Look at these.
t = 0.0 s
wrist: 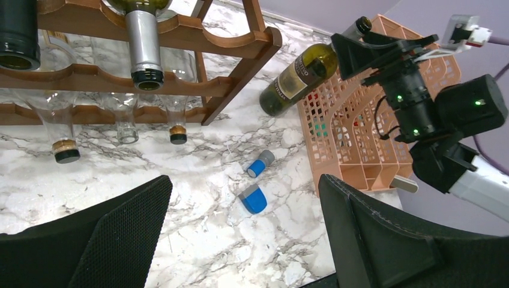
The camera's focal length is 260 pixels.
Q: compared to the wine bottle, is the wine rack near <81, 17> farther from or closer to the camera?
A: closer
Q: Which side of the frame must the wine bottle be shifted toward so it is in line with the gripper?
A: left
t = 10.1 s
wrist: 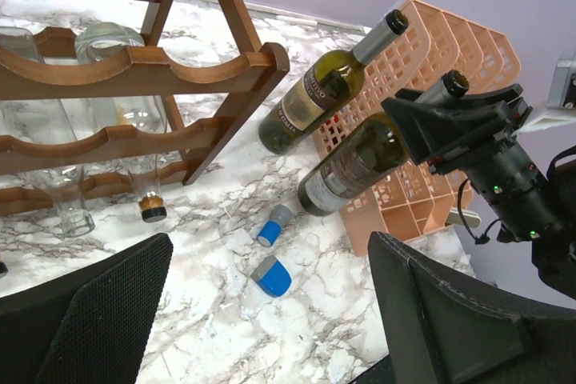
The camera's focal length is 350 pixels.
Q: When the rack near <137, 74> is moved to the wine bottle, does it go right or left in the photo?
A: right
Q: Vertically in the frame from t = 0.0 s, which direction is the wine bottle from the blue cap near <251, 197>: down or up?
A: up
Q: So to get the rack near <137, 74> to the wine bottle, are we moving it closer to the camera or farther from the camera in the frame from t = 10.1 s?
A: farther
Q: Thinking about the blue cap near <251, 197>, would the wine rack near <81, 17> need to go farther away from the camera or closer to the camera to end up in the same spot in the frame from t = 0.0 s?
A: farther
